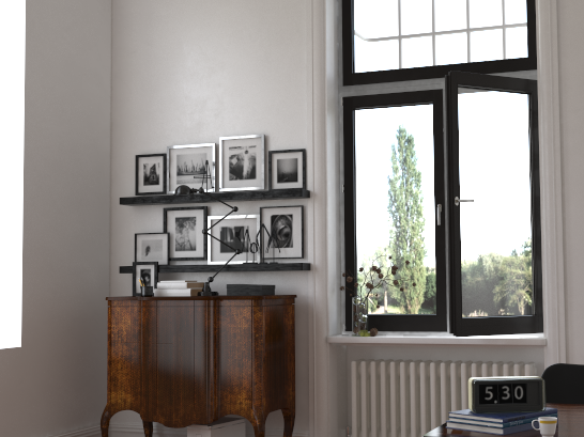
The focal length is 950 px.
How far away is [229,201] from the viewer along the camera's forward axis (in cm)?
710

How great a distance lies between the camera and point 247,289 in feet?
21.8

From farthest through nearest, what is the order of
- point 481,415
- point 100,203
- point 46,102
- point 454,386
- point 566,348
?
1. point 100,203
2. point 46,102
3. point 454,386
4. point 566,348
5. point 481,415

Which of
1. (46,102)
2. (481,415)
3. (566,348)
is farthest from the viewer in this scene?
(46,102)

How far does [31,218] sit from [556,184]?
3596mm

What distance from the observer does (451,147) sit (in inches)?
243

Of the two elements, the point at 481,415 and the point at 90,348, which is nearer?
the point at 481,415

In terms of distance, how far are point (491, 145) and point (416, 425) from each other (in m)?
2.02

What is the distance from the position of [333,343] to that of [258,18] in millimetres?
2482

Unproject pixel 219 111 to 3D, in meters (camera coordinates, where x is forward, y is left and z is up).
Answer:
(7.23, 0.54, 0.81)

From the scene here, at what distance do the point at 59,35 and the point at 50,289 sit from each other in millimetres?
1847

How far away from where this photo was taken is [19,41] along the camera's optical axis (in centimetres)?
674

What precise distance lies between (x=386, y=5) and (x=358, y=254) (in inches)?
73.6

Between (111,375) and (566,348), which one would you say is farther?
(111,375)

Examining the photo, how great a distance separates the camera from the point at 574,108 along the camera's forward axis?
242 inches

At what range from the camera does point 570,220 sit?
6.12 metres

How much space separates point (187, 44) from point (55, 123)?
3.88ft

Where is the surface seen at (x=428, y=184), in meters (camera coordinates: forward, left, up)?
(6.82, -0.99, 0.25)

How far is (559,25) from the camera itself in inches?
245

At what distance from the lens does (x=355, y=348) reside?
7.08 metres

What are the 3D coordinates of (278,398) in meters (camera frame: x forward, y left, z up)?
(6.50, 0.09, -1.23)

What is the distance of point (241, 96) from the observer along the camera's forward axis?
7162 millimetres
